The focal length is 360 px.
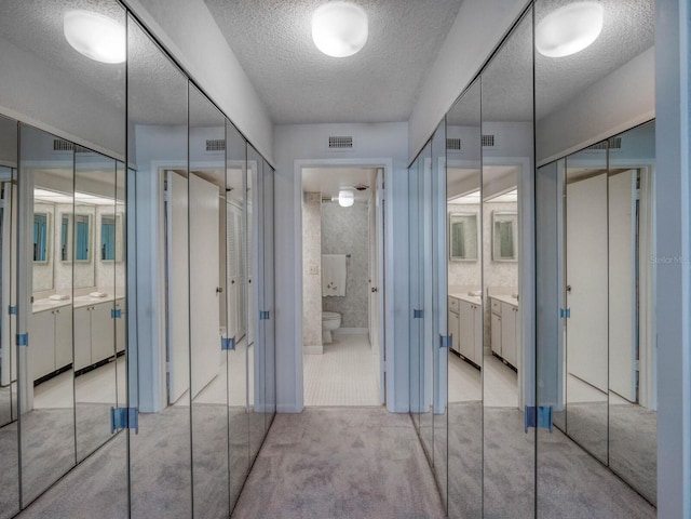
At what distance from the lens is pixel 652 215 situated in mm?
631

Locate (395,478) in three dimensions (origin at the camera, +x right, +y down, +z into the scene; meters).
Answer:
(0.31, 1.34, 2.20)

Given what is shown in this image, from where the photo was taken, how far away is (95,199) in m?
0.86

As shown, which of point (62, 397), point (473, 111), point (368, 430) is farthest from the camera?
point (368, 430)

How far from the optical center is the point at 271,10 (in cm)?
173

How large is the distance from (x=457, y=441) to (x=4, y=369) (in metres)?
1.74

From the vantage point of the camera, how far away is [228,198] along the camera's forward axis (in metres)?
1.92

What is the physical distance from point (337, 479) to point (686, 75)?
93.0 inches

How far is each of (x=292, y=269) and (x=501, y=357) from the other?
7.03 ft

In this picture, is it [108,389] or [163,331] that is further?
[163,331]

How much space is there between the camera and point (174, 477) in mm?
1312

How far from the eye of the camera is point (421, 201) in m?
2.57

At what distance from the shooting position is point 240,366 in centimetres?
212

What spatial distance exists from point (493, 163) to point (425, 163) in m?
1.14

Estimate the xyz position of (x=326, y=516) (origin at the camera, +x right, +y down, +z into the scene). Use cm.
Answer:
(-10, 133, 187)

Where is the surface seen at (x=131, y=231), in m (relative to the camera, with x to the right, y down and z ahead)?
(-0.63, -0.08, 1.05)

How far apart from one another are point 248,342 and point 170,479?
106cm

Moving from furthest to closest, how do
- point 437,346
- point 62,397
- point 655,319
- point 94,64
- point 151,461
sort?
1. point 437,346
2. point 151,461
3. point 94,64
4. point 62,397
5. point 655,319

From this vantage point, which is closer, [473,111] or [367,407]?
[473,111]

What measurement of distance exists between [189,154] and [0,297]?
1.03 metres

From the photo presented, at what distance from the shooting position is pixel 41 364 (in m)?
0.71

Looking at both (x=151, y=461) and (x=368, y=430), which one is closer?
(x=151, y=461)

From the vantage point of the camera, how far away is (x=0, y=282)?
0.60 metres
